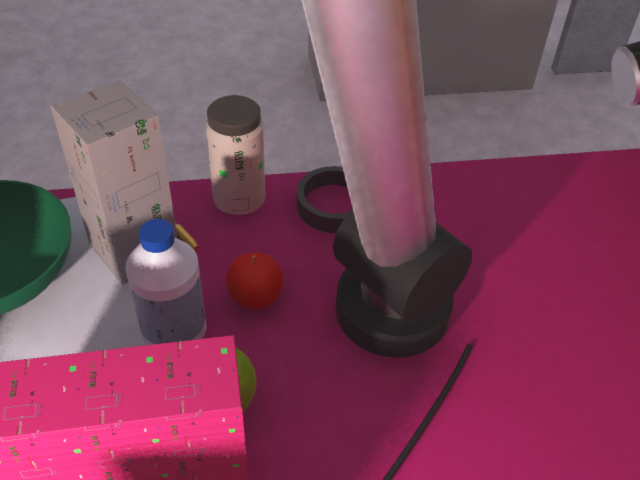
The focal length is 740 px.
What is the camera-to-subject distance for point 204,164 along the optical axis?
6.951 feet

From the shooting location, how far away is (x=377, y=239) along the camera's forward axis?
64.2cm

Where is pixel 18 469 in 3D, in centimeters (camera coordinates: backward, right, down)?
(-51.7, -21.2, 16.1)

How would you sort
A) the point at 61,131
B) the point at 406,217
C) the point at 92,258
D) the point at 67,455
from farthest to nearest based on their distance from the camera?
the point at 92,258 > the point at 61,131 > the point at 406,217 > the point at 67,455

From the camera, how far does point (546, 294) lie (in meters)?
0.81

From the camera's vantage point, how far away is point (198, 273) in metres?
0.70

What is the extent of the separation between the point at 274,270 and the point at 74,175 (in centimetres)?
22.4

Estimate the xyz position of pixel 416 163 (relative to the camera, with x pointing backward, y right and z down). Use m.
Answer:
(-0.564, 0.074, -0.059)

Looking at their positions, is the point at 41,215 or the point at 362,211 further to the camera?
the point at 41,215

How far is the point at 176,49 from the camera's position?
8.287 feet

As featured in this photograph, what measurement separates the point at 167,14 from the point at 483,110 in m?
1.20

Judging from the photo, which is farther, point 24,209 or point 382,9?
point 24,209

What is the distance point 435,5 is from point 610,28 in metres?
0.65

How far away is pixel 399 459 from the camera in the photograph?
66.5cm

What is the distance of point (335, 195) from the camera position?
911 millimetres

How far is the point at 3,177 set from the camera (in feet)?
6.74

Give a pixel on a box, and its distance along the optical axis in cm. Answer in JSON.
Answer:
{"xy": [114, 169], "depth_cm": 69.5}

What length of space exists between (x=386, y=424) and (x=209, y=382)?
0.778 ft
